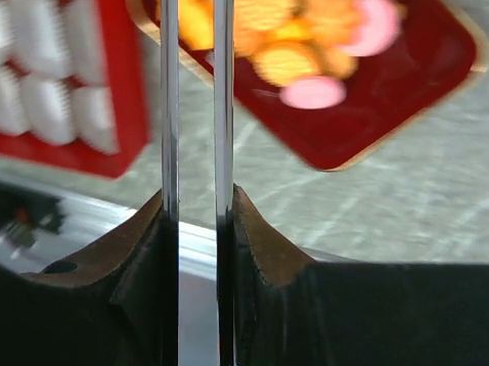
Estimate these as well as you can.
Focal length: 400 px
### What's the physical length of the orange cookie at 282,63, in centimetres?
5.0

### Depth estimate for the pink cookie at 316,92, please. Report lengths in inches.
12.7

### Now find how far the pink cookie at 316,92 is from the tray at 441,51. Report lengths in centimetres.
9.5

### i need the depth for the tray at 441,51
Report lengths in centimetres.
29.6

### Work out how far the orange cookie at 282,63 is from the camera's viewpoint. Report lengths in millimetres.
314

